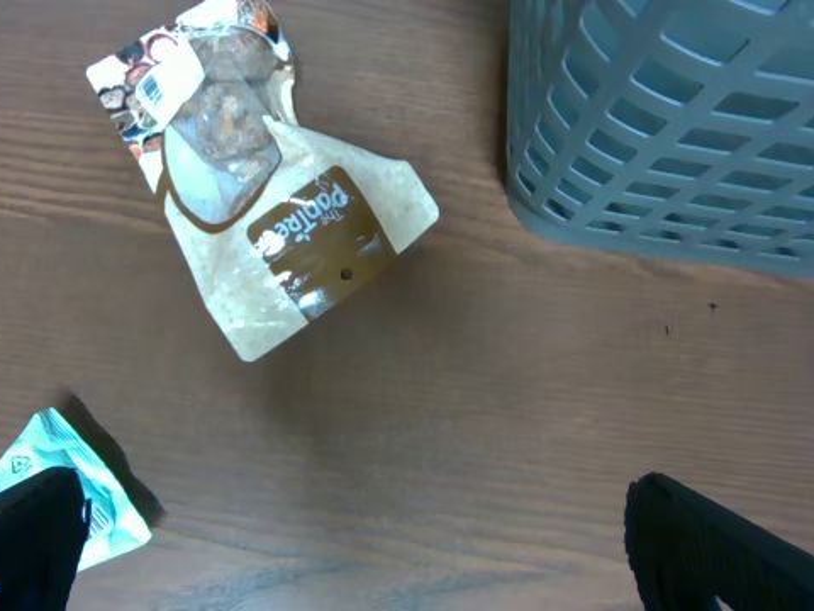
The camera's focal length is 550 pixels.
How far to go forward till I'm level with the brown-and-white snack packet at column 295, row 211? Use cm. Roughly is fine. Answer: 24 centimetres
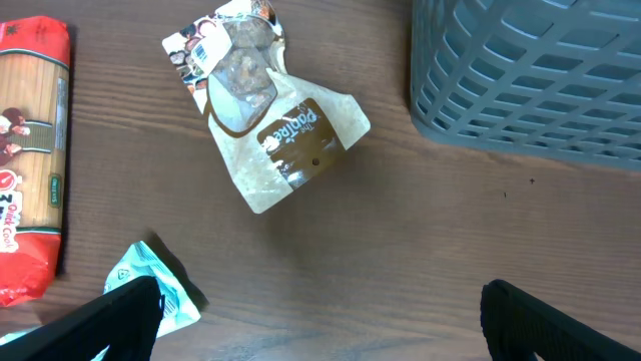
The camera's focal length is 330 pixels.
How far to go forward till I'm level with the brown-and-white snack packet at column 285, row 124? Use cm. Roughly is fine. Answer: 24 centimetres
